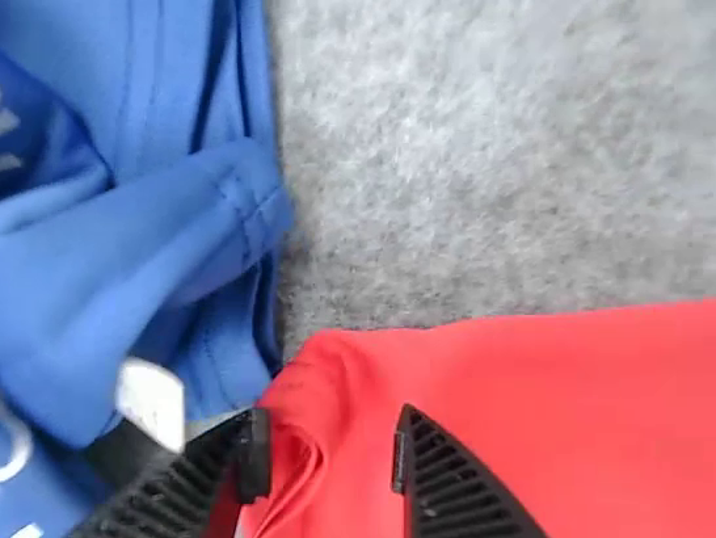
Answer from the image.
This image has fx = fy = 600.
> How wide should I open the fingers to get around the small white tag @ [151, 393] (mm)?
That'd be about 15 millimetres.
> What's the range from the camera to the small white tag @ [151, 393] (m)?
0.110 metres or so.
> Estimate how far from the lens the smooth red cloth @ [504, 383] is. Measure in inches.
I'd estimate 5.4 inches.
